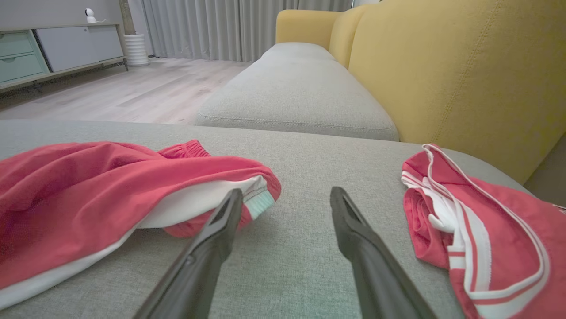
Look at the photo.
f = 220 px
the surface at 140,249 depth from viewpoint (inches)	7
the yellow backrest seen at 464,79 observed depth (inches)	16
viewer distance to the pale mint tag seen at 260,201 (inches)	6
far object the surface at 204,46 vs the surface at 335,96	surface at 204,46
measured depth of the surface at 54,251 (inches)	6
